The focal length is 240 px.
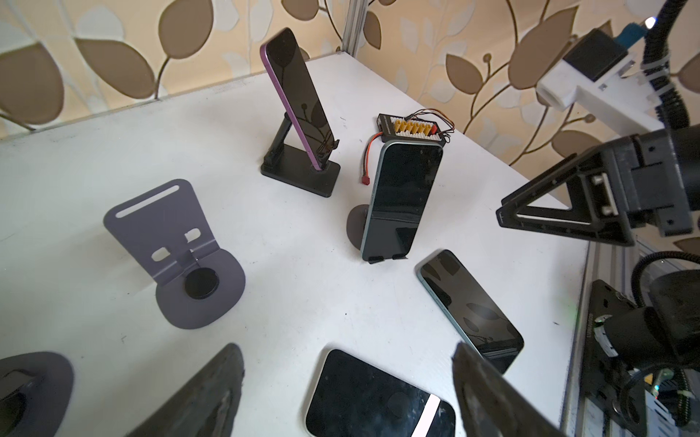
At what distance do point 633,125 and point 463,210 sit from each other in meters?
0.264

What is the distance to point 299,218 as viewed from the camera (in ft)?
1.142

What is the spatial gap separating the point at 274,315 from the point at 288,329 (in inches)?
0.81

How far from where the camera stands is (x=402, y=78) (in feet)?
2.251

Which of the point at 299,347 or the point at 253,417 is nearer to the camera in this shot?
the point at 253,417

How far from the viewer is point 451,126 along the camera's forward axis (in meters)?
0.535

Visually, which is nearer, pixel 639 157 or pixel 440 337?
pixel 639 157

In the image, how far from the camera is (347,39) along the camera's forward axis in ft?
2.278

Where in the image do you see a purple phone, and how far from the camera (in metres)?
[299,94], 0.292 metres

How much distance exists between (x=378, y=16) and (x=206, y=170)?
0.597 metres

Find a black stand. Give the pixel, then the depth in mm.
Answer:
[302,170], 389 mm

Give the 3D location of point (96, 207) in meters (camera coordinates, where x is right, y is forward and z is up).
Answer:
(-0.304, 0.292, 0.012)

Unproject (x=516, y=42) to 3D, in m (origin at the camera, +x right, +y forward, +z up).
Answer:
(0.340, 0.497, 0.335)

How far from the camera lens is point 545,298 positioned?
369mm

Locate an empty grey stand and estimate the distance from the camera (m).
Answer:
(182,241), 0.224 m

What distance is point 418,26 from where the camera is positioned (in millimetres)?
597

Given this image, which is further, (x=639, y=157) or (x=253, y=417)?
(x=253, y=417)

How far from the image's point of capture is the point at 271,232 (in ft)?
1.067

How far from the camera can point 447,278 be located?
33.9 centimetres

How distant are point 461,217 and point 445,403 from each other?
10.43 inches
